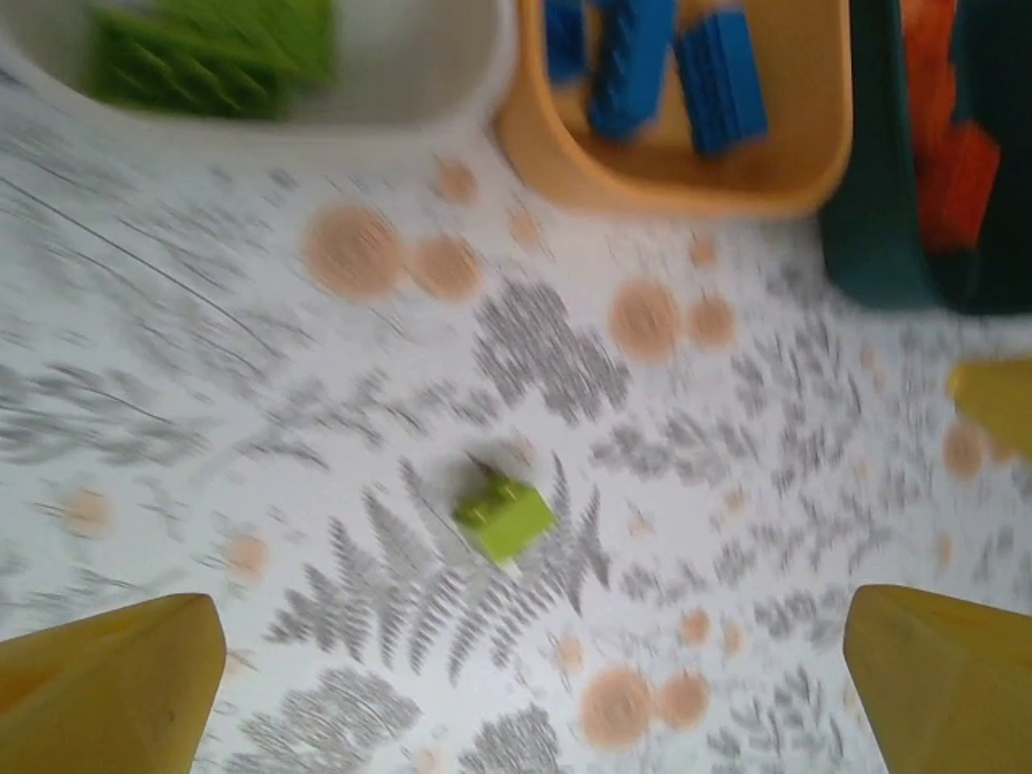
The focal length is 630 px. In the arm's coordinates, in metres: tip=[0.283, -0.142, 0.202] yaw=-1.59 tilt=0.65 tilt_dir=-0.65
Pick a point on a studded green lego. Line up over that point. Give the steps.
Studded green lego: pixel (507, 515)
Going straight down, the gripper lands at: (350, 497)
Offset right in the image ~ 0.058 m
Offset up in the image ~ -0.007 m
Image right, in the arm's axes = (cos(yaw), sin(yaw)) = (cos(-1.59), sin(-1.59)) = (-0.019, -1.000)
Image up, in the arm's axes = (-sin(yaw), cos(yaw)) = (1.000, -0.019)
Move = offset right * image right + offset up * image up = 0.058 * (-0.019, -1.000) + (-0.007) * (1.000, -0.019) = (-0.008, -0.058) m
Goal = tip + move = (0.283, -0.142) + (-0.008, -0.058) = (0.275, -0.200) m
Distance to move = sqrt((-0.008)**2 + (-0.058)**2) = 0.059 m
Lined up before the move (within 0.02 m)? 0.059 >= 0.02, so no
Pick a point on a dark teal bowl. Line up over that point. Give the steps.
Dark teal bowl: pixel (876, 262)
Going straight down, the gripper lands at: (350, 497)
Offset right in the image ~ 0.257 m
Offset up in the image ~ 0.111 m
Image right, in the arm's axes = (cos(yaw), sin(yaw)) = (cos(-1.59), sin(-1.59)) = (-0.019, -1.000)
Image up, in the arm's axes = (-sin(yaw), cos(yaw)) = (1.000, -0.019)
Move = offset right * image right + offset up * image up = 0.257 * (-0.019, -1.000) + 0.111 * (1.000, -0.019) = (0.106, -0.259) m
Goal = tip + move = (0.283, -0.142) + (0.106, -0.259) = (0.389, -0.401) m
Distance to move = sqrt(0.106**2 + (-0.259)**2) = 0.280 m
Lined up before the move (within 0.02 m)? 0.280 >= 0.02, so no
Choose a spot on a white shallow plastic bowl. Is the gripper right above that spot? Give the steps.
White shallow plastic bowl: pixel (424, 65)
Going straight down, the gripper lands at: (350, 497)
Offset right in the image ~ 0.029 m
Offset up in the image ~ 0.189 m
Image right, in the arm's axes = (cos(yaw), sin(yaw)) = (cos(-1.59), sin(-1.59)) = (-0.019, -1.000)
Image up, in the arm's axes = (-sin(yaw), cos(yaw)) = (1.000, -0.019)
Move = offset right * image right + offset up * image up = 0.029 * (-0.019, -1.000) + 0.189 * (1.000, -0.019) = (0.188, -0.033) m
Goal = tip + move = (0.283, -0.142) + (0.188, -0.033) = (0.471, -0.175) m
Distance to move = sqrt(0.188**2 + (-0.033)**2) = 0.191 m
Lined up (within 0.02 m)? 0.191 >= 0.02, so no
